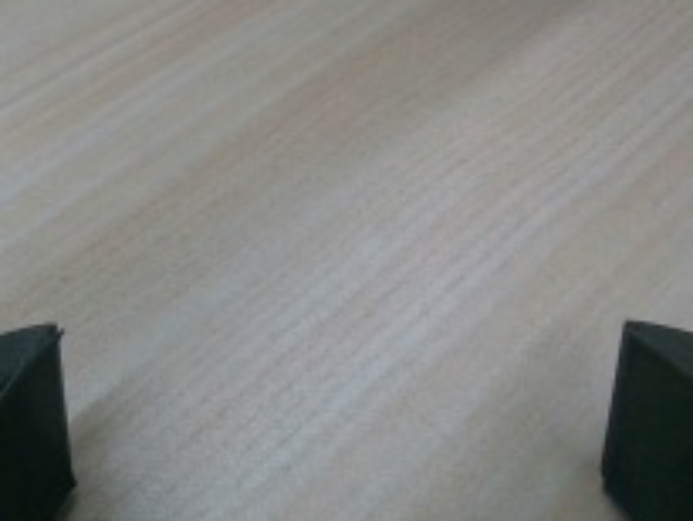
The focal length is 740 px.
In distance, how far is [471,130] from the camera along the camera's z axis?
0.142 meters

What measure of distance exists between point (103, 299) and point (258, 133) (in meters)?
0.043

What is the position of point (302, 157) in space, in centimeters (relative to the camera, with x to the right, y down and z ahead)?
(-0.8, -1.9, 13.5)

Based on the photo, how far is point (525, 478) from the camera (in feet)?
0.348

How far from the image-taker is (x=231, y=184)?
131 mm

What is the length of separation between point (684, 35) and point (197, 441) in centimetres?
13.0

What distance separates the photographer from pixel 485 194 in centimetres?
13.4

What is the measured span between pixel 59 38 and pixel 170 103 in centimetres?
3.0

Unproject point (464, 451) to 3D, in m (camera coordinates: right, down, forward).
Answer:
(0.017, 0.028, 0.108)

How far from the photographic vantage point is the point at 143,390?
0.108m

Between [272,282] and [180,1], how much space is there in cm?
7.2

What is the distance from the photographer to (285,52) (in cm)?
15.0

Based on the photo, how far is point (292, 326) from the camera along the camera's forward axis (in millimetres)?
116

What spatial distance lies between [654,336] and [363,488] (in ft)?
0.142

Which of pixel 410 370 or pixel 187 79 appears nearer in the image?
pixel 410 370

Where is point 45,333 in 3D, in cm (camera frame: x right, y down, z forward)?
(-3.6, 0.9, 8.4)

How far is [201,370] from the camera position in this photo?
0.111m

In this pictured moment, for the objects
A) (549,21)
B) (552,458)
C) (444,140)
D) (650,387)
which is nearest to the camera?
(650,387)

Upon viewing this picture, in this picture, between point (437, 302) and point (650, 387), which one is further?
point (437, 302)

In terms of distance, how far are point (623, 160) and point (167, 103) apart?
0.086 meters

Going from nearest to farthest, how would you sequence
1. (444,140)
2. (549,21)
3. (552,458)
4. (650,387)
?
(650,387) → (552,458) → (444,140) → (549,21)

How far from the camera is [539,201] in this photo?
0.441 feet

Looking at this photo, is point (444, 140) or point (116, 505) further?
point (444, 140)
